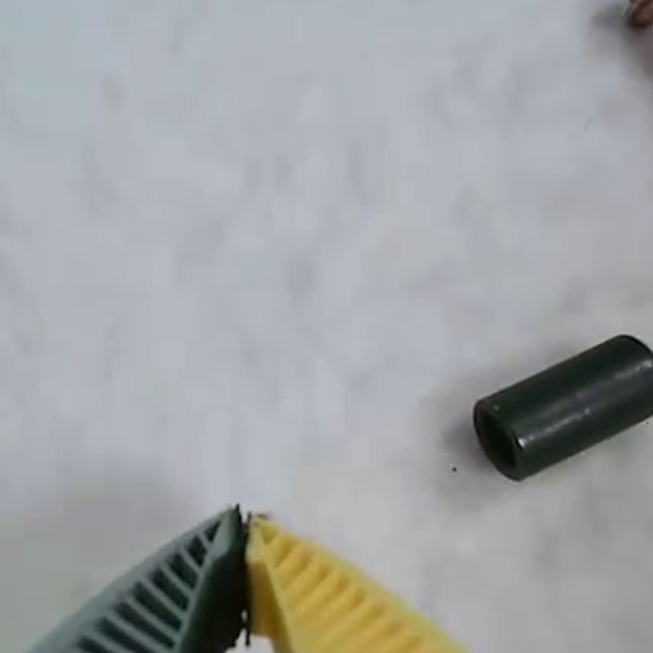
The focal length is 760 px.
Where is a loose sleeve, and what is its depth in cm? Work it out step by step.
Position in the image: (572, 406)
Opposite edges: (553, 367), (591, 447)
Apparent span = sqrt((591 - 553)**2 + (447 - 367)**2) = 89 px
Physical span ~ 1.8 cm
Distance = focal length * physical span / apparent span = 760 * 1.8 / 89 = 15.4 cm
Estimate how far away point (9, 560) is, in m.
0.149
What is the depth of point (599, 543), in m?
0.155
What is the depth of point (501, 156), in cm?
17.7
